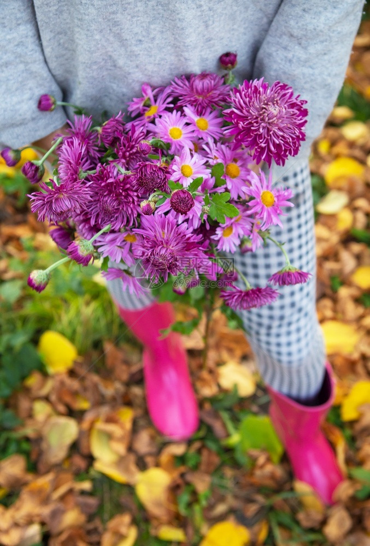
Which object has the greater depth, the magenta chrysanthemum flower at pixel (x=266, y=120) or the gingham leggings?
gingham leggings
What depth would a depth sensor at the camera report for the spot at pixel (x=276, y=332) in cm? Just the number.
80.7
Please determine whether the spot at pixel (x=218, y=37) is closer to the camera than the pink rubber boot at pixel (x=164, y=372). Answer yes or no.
Yes.
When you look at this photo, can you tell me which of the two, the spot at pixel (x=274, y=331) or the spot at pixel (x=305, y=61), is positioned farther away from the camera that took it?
spot at pixel (x=274, y=331)
